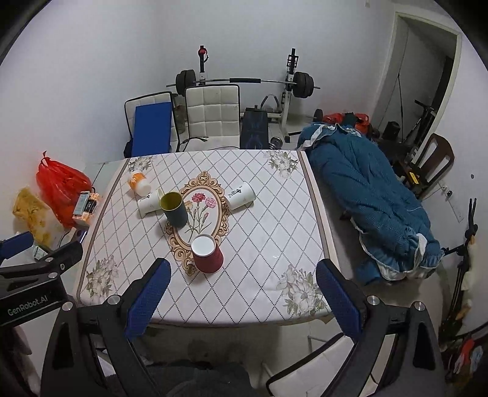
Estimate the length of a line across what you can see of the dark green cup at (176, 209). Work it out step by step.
Actual span ≈ 6.6 cm
Edges: (164, 214), (185, 206)
Span in pixels = √((185 - 164)² + (214 - 206)²) = 22 px
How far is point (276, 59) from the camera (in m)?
1.674
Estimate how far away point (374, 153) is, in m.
1.384
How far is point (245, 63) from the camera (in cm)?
172.1
